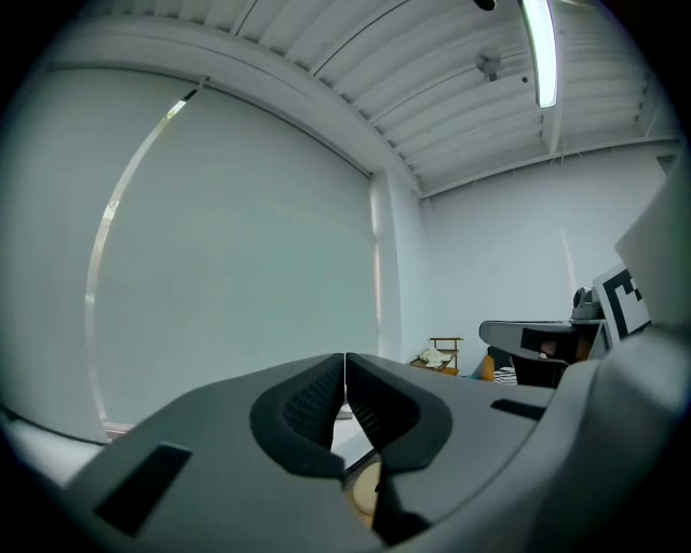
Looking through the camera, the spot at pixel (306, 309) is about 100.2 centimeters away.
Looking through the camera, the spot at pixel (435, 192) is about 231.3 centimeters away.
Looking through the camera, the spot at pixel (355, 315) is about 130.7 centimeters away.
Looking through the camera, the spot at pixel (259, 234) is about 85.5 centimeters away.
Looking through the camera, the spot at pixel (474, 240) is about 197.4 centimeters away.
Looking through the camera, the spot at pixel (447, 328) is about 204.3 centimeters away.
